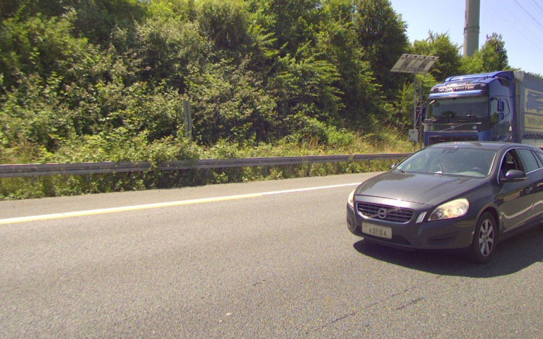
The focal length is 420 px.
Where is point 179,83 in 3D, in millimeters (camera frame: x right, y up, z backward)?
(-4187, 3775, -18808)

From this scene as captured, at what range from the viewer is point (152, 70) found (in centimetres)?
1864

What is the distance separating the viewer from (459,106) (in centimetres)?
1672

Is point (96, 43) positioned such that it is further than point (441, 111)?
Yes

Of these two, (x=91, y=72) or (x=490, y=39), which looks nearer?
(x=91, y=72)

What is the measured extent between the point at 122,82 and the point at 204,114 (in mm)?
3494

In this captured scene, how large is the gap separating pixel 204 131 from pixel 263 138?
3.34 meters

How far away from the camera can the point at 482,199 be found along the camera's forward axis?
5025 millimetres

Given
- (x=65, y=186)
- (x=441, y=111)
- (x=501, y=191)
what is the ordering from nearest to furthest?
(x=501, y=191) < (x=65, y=186) < (x=441, y=111)

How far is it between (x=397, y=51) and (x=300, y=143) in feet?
58.8

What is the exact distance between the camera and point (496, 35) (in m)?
61.2

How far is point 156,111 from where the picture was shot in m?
16.0

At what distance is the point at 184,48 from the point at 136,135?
6850 millimetres

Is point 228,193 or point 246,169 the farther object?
point 246,169

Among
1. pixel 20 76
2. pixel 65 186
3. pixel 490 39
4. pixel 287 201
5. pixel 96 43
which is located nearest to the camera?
pixel 287 201

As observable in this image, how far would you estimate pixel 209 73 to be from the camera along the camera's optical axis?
20515 mm

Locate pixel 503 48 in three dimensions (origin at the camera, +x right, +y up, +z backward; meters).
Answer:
(34.02, 17.13, -61.08)

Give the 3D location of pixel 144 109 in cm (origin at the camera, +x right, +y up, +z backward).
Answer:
(-493, 225, -1608)

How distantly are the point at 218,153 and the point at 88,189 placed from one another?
4839 mm

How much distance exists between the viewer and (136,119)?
47.4 feet

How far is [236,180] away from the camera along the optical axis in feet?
47.2

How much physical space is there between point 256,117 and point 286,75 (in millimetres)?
4517

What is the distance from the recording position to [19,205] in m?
8.94
